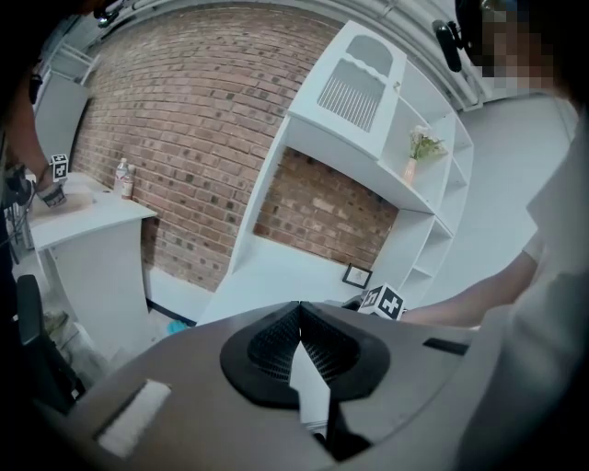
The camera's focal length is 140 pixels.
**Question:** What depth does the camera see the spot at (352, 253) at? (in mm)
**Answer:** about 815 millimeters

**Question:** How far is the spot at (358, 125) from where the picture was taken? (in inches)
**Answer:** about 13.0 inches

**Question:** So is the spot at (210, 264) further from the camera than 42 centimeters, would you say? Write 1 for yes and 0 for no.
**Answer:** 1

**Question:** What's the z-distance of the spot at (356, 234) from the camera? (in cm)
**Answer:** about 78.5 centimeters

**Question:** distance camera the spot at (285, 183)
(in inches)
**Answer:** about 25.9 inches

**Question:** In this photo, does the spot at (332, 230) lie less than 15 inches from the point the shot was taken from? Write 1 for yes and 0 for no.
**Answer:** 0

